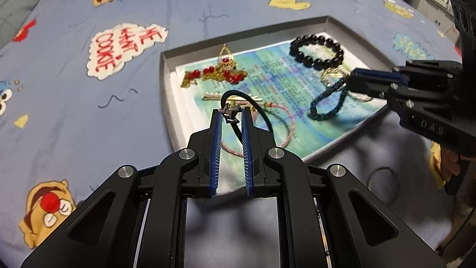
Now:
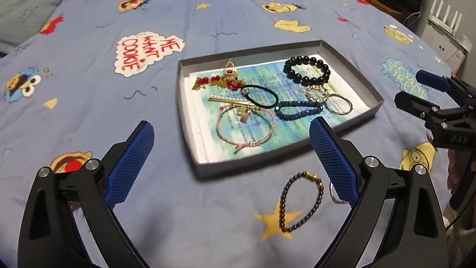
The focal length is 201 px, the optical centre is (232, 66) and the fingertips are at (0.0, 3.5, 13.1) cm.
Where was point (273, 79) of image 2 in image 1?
[279, 65]
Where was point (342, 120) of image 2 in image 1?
[369, 109]
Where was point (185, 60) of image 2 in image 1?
[169, 50]
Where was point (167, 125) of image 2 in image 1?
[153, 137]
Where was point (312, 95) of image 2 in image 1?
[329, 80]
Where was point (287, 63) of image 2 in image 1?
[293, 44]
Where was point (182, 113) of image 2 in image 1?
[170, 119]
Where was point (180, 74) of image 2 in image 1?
[164, 69]
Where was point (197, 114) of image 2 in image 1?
[189, 120]
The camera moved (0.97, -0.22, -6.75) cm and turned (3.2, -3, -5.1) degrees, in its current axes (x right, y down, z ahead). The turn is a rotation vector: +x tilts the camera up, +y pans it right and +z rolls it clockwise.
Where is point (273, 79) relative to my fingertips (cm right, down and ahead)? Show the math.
Match in image 1: (279, 65)
Lens distortion: small
Corrected for the turn = (279, 65) rotated by (-3.2, 3, 5.1) degrees = (290, 81)
Parallax in x = 290 - 273 = 17 px
Pixels from centre = 290 - 232 = 58 px
Depth = (focal length × move right - pixels from centre × move ahead) / parallax = (201 × 0.97 - 58 × (-6.75)) / 17 = (194.97 - (-391.5)) / 17 = 586.47 / 17 = 34.5 cm
Right of the camera = (x - centre x) × depth / focal length = (273 - 232) × 34.5 / 201 = 7.0 cm
Down from the camera = (y - centre y) × depth / focal length = (79 - 66) × 34.5 / 201 = 2.2 cm
Offset = (right, down, depth) - fingertips = (7.0, 2.2, 34.5) - (0.0, 3.5, 13.1) = (7.0, -1.3, 21.4) cm
Between the fingers? no
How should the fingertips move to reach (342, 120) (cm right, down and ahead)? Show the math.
Match in image 1: (369, 109)
Lens distortion: too large to triangulate
Estimated depth ≈ 26.4 cm
Right of the camera ≈ 16.8 cm
Down from the camera ≈ 8.3 cm
Offset = (right, down, depth) - fingertips = (16.8, 8.3, 26.4) - (0.0, 3.5, 13.1) = (16.8, 4.8, 13.3) cm
Between the fingers? no
